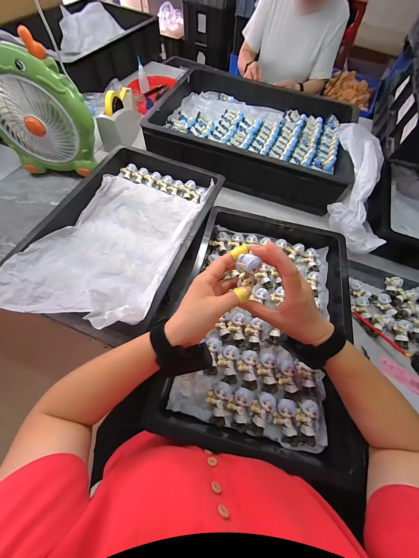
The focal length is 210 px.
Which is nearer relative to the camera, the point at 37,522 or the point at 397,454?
the point at 37,522

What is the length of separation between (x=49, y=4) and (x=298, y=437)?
1759mm

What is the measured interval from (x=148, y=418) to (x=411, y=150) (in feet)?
2.610

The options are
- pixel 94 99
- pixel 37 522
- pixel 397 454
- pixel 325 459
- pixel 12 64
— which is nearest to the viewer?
pixel 37 522

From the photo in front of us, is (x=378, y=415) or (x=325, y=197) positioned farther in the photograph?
(x=325, y=197)

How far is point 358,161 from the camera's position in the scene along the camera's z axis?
1.681ft

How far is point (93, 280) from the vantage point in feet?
1.295

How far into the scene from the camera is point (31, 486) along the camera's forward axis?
185 mm

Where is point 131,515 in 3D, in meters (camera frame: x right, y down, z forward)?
(-0.071, 0.215, 0.187)

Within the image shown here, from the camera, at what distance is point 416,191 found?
1.859ft

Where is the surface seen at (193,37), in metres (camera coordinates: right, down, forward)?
(-0.130, -2.013, 1.712)

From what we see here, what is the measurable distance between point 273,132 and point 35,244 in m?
0.712

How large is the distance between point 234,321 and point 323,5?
3.813 ft

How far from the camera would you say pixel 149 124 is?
0.559 m

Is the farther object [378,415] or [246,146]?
[246,146]

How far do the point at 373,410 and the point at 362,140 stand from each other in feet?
1.989

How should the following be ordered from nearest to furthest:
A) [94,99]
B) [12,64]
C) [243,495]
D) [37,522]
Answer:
[37,522] → [243,495] → [12,64] → [94,99]

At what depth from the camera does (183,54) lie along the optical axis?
183.0 cm

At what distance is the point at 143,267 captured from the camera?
459 mm

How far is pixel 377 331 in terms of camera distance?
431mm

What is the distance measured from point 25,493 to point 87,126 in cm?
67.1

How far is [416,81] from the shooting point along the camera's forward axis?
51.0 cm

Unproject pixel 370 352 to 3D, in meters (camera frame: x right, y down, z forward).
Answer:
(0.330, 0.151, 0.423)
